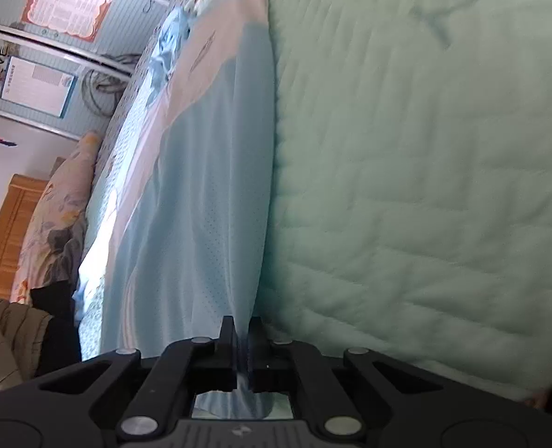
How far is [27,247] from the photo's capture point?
130.5cm

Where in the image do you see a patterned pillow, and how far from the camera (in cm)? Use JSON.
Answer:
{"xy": [65, 218], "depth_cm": 133.2}

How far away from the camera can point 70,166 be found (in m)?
1.577

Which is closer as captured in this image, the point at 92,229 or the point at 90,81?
the point at 92,229

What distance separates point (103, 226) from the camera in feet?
2.304

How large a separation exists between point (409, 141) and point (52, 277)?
4.188 ft

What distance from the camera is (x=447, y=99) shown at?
0.117 metres

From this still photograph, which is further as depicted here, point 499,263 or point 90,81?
point 90,81

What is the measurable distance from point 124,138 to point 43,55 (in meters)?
2.049

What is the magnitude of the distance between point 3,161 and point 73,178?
112.8 centimetres

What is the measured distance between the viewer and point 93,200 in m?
1.129

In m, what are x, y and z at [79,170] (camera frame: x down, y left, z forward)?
(-0.290, 0.998, 1.567)

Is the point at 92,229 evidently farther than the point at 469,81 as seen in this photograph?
Yes

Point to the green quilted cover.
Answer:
(428, 200)

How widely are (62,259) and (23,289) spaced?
351mm

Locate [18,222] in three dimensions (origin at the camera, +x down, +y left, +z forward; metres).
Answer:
(-0.030, 1.550, 1.684)

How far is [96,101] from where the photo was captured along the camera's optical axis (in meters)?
2.428

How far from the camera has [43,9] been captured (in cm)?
173.8

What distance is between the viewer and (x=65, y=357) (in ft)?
2.162
